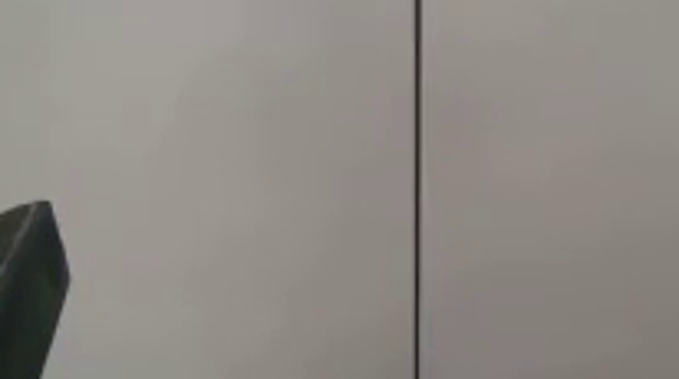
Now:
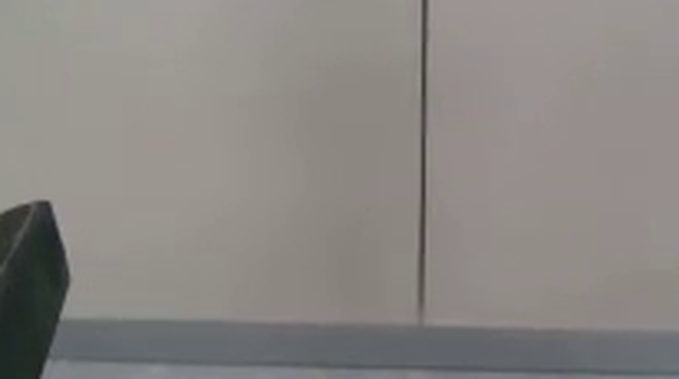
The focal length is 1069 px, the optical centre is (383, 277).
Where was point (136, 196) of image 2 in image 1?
[81, 355]
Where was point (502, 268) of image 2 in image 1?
out of view
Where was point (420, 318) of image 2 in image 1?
out of view
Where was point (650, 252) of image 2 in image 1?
out of view
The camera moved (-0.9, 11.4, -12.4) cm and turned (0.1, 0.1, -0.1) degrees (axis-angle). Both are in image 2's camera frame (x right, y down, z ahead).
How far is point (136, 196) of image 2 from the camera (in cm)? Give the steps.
Same point in image 1: (81, 355)
Lens distortion: small
With the camera's turn undone = (81, 355) rotated by (-0.1, -0.1, 0.1) degrees = (79, 356)
Parallax in y = 356 − 196 = 160 px
Pixels from centre = 356 − 277 = 79 px
Depth = (focal length × move down − pixels from centre × move ahead) / parallax = (1069 × 11.4 − 79 × (-12.4)) / 160 = (12186.6 − (-979.6)) / 160 = 13166.2 / 160 = 82.3 cm
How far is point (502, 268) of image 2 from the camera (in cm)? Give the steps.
Same point in image 1: out of view, so can't triangulate
Depth ≈ 85.5 cm
